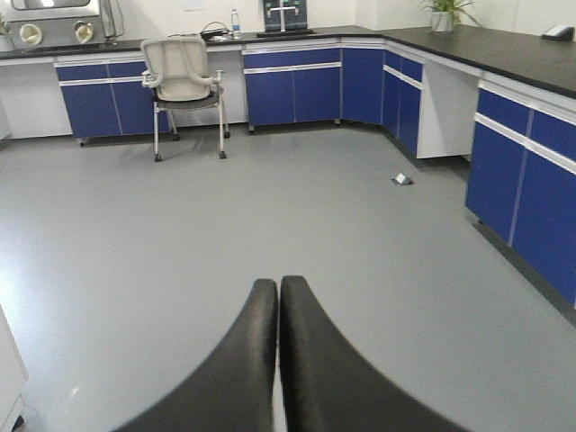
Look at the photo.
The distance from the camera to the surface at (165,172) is 3.0 m.
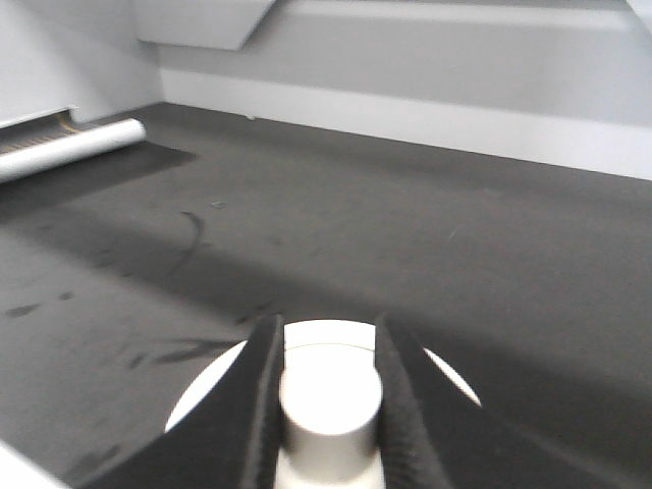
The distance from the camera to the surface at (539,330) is 0.4 m.
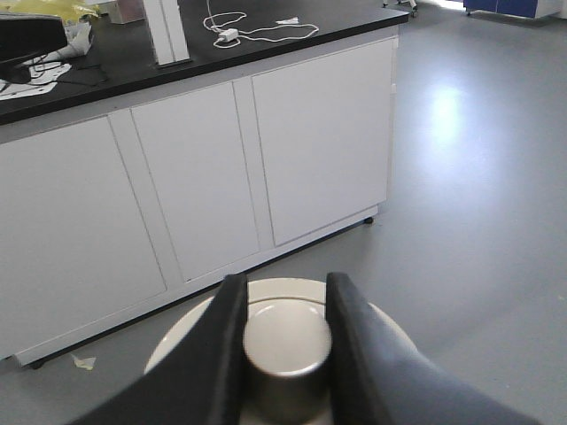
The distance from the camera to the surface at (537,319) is 1.3 m.
